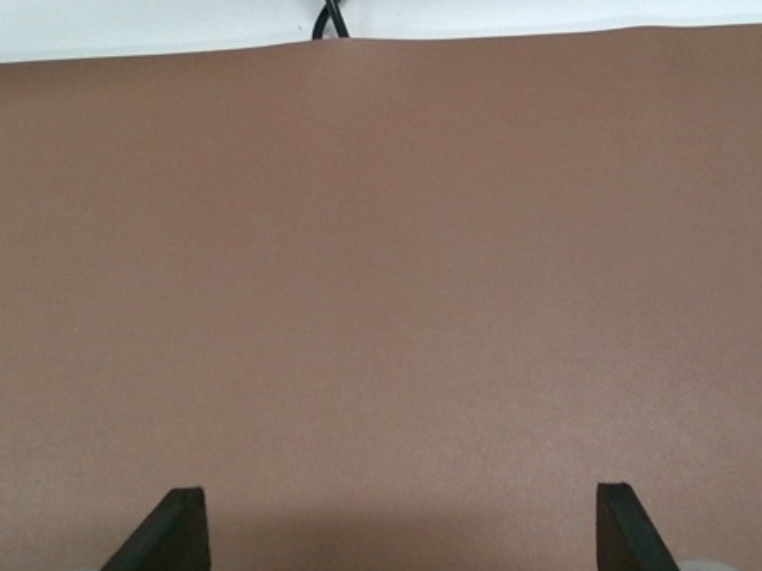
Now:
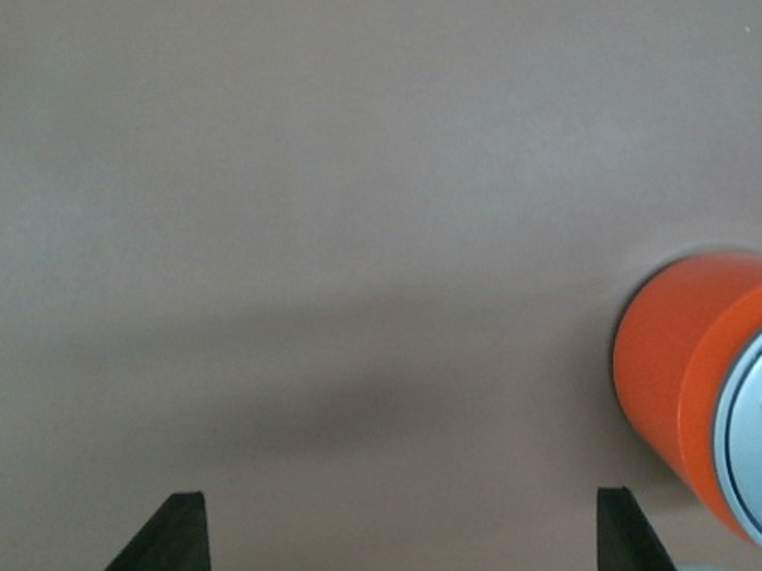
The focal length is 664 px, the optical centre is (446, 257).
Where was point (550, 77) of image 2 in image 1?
[714, 477]
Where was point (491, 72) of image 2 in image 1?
[608, 460]
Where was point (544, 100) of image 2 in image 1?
[704, 517]
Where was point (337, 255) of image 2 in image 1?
out of view
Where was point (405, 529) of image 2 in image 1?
out of view
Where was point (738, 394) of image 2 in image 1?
out of view
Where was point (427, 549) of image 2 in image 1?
out of view
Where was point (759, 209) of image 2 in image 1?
out of view
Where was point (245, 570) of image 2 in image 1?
out of view
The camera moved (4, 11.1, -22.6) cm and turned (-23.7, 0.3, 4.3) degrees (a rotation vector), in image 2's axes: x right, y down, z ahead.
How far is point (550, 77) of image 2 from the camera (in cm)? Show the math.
Same point in image 1: (714, 477)
Lens distortion: small
Without the rotation = (714, 477) rotated by (23.7, -0.3, -4.3) degrees = (704, 175)
Parallax in x = 704 - 550 = 154 px
Pixels from centre = 704 - 446 = 258 px
Depth = (focal length · move right - pixels from centre · move ahead) / parallax = (664 · 4 - 258 · (-22.6)) / 154 = (2656 - (-5830.8)) / 154 = 8486.8 / 154 = 55.1 cm
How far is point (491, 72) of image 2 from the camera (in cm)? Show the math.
Same point in image 1: (608, 460)
Lens distortion: small
Without the rotation = (608, 460) rotated by (23.7, -0.3, -4.3) degrees = (603, 167)
Parallax in x = 603 - 491 = 112 px
Pixels from centre = 603 - 446 = 157 px
Depth = (focal length · move right - pixels from centre · move ahead) / parallax = (664 · 4 - 157 · (-22.6)) / 112 = (2656 - (-3548.2)) / 112 = 6204.2 / 112 = 55.4 cm
